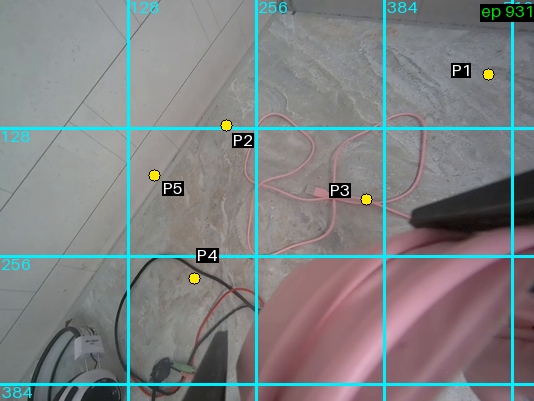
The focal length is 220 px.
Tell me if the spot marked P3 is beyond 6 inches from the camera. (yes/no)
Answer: yes
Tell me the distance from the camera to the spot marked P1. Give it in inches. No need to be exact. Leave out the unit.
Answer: 16
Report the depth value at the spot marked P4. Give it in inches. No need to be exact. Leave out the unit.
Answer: 16
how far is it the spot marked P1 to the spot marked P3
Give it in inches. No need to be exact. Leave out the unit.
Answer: 11
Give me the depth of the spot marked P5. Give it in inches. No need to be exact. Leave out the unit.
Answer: 20
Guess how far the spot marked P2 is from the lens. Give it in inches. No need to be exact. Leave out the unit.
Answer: 20
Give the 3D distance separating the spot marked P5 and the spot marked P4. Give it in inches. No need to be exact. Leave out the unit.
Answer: 10
